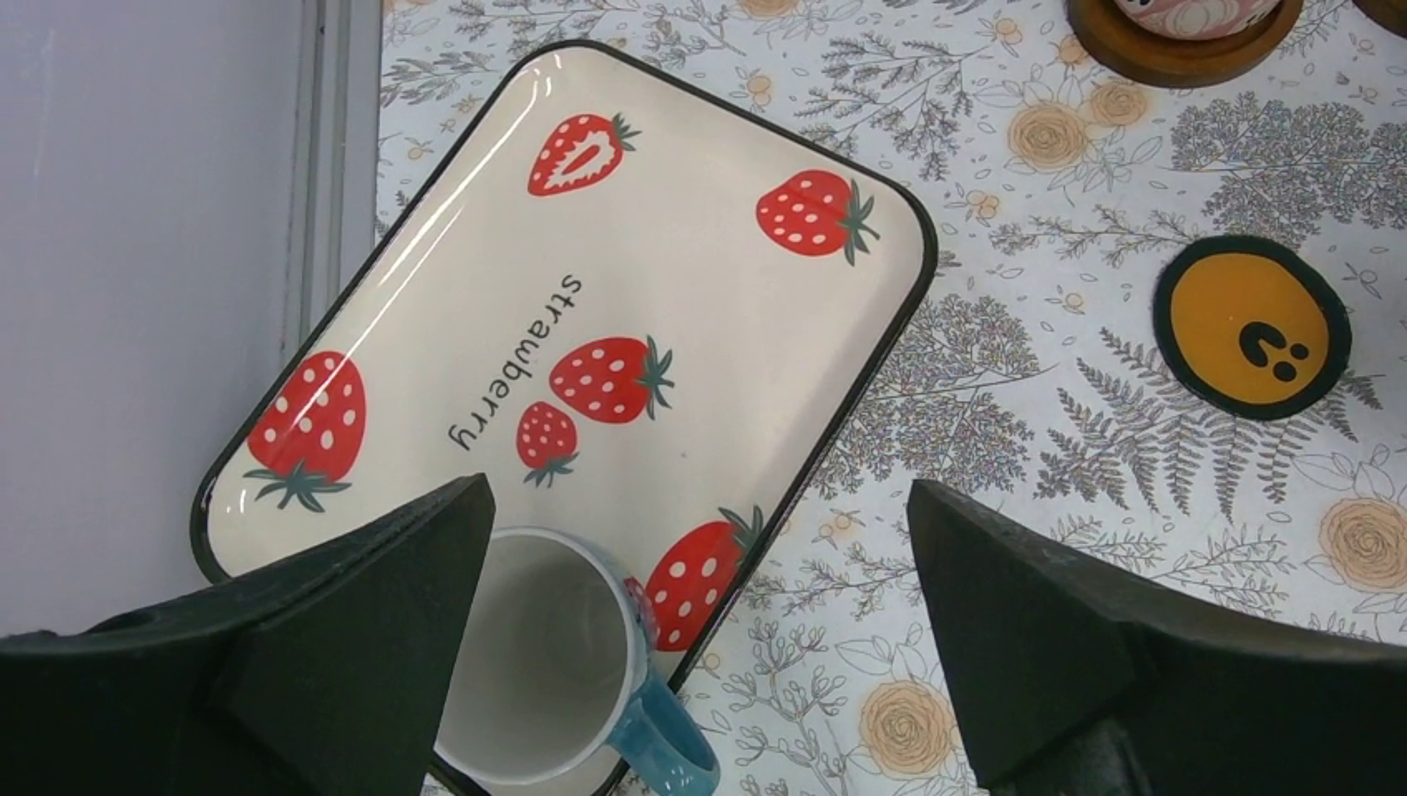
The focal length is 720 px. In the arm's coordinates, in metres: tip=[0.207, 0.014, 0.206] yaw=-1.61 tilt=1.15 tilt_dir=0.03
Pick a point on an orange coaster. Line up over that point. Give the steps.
Orange coaster: at (1253, 332)
Going straight down, the gripper lands at: (757, 556)
Gap right in the picture: about 0.234 m
Gap up in the picture: about 0.102 m
Picture right, in the arm's axes = (cos(yaw), sin(yaw)) = (cos(-1.61), sin(-1.61)) = (-0.039, -0.999)
Picture up, in the arm's axes = (-sin(yaw), cos(yaw)) = (0.999, -0.039)
Move = gap right * picture right + gap up * picture up = 0.234 * (-0.039, -0.999) + 0.102 * (0.999, -0.039) = (0.093, -0.238) m
Goal = tip + move = (0.207, 0.014) + (0.093, -0.238) = (0.300, -0.224) m
Distance to move = sqrt(0.093^2 + (-0.238)^2) = 0.256 m
Lined up to begin with (within 0.02 m)? 0.256 >= 0.02, so no
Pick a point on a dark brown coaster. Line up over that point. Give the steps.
Dark brown coaster: at (1165, 62)
Going straight down, the gripper lands at: (757, 556)
Gap right in the picture: about 0.213 m
Gap up in the picture: about 0.247 m
Picture right, in the arm's axes = (cos(yaw), sin(yaw)) = (cos(-1.61), sin(-1.61)) = (-0.039, -0.999)
Picture up, in the arm's axes = (-sin(yaw), cos(yaw)) = (0.999, -0.039)
Move = gap right * picture right + gap up * picture up = 0.213 * (-0.039, -0.999) + 0.247 * (0.999, -0.039) = (0.238, -0.222) m
Goal = tip + move = (0.207, 0.014) + (0.238, -0.222) = (0.445, -0.208) m
Distance to move = sqrt(0.238^2 + (-0.222)^2) = 0.325 m
Lined up to begin with (within 0.02 m)? 0.325 >= 0.02, so no
